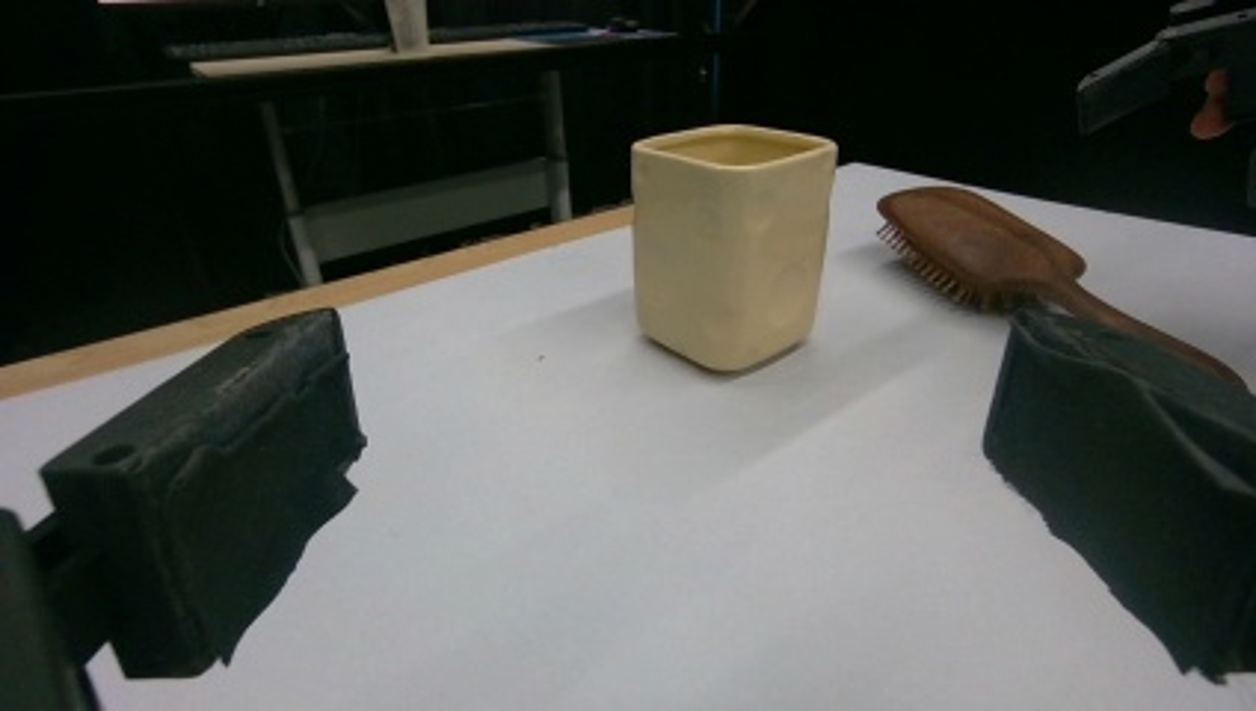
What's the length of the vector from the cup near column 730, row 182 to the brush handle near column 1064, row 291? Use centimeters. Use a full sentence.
The estimated distance from the brush handle near column 1064, row 291 to the cup near column 730, row 182 is 21.0 cm.
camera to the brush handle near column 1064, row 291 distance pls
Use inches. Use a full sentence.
From the lens, the brush handle near column 1064, row 291 is about 13.8 in away.
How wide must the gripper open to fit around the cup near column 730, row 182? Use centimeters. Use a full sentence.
The width across the cup near column 730, row 182 works out to 9.7 cm.
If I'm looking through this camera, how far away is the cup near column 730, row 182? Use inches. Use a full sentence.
Looking through the camera, the cup near column 730, row 182 is about 11.1 in away.
